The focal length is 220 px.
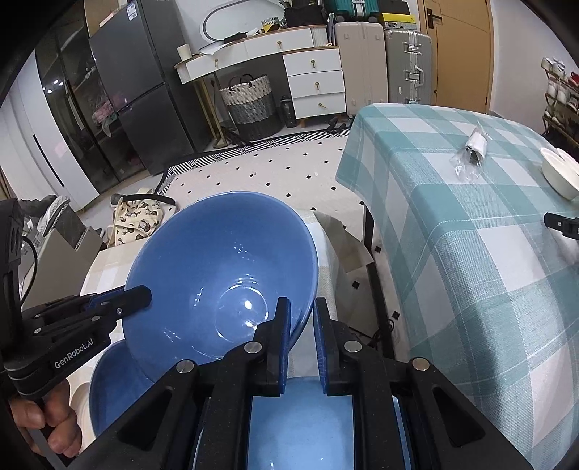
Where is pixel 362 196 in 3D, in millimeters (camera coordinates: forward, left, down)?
(467, -138, -117)

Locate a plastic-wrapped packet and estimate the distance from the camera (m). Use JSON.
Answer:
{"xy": [472, 152], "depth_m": 0.218}

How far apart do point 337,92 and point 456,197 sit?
1.300 metres

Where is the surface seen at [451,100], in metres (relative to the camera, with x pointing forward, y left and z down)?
(1.364, -1.442, -1.423)

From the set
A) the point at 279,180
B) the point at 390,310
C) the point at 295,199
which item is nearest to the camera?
the point at 390,310

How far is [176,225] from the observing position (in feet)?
0.612

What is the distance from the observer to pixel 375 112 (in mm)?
360

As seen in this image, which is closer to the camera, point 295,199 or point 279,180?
point 295,199

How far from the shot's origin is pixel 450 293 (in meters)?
0.160

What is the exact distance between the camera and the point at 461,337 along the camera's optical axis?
139 mm

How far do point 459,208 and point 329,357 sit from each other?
0.678ft

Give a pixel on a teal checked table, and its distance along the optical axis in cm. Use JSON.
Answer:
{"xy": [470, 217], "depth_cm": 17.5}

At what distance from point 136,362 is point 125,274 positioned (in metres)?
0.314

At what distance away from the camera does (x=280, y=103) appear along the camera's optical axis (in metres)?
1.276

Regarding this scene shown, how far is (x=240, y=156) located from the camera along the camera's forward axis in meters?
1.240

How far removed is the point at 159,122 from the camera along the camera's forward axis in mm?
1087

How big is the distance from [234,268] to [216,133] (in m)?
1.689

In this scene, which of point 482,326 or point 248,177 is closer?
point 482,326

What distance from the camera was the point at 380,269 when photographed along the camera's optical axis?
630mm
